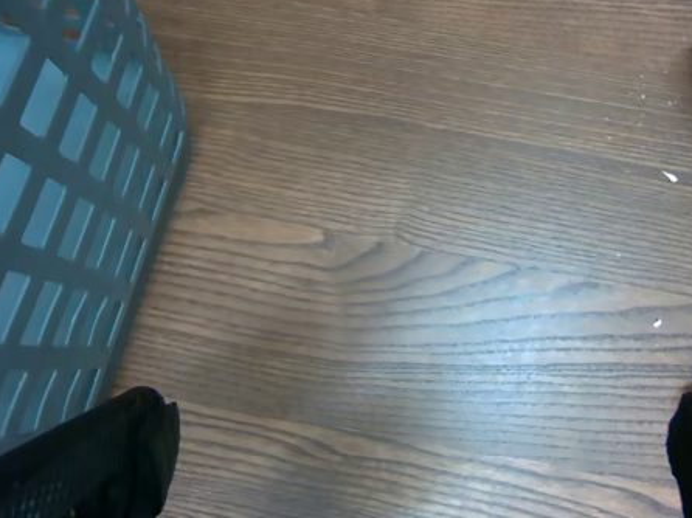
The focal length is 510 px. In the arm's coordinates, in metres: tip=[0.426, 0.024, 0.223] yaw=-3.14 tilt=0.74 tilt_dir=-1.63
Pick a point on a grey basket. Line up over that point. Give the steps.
Grey basket: at (20, 193)
Going straight down, the gripper lands at: (389, 394)
Gap right in the picture: about -0.131 m
Gap up in the picture: about 0.067 m
Picture right, in the arm's axes = (cos(yaw), sin(yaw)) = (cos(-3.14), sin(-3.14)) = (-1.000, -0.002)
Picture up, in the arm's axes = (-sin(yaw), cos(yaw)) = (0.002, -1.000)
Move = gap right * picture right + gap up * picture up = -0.131 * (-1.000, -0.002) + 0.067 * (0.002, -1.000) = (0.131, -0.067) m
Target = tip + move = (0.426, 0.024) + (0.131, -0.067) = (0.557, -0.043) m
Length of the move = sqrt(0.131^2 + (-0.067)^2) = 0.147 m
Already lined up (within 0.02 m)? 0.147 >= 0.02, so no
